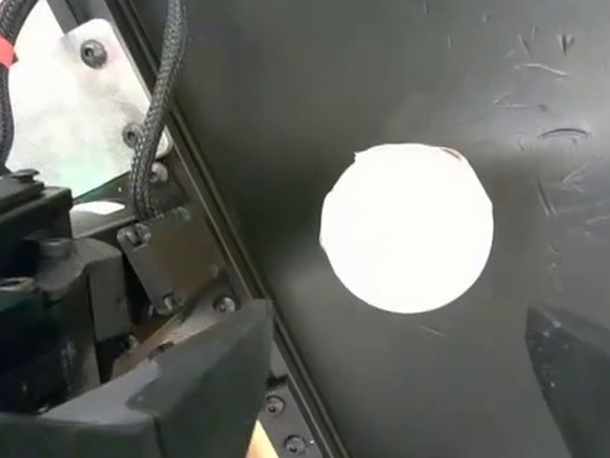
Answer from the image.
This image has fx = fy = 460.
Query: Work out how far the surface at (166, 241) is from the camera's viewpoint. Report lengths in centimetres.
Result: 15.5
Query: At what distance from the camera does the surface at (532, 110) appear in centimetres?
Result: 16.1
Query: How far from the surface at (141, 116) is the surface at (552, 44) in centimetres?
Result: 14.5
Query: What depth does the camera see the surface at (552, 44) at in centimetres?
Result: 15.5
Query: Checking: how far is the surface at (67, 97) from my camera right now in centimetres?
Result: 16.8
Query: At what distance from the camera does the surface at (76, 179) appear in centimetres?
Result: 17.6
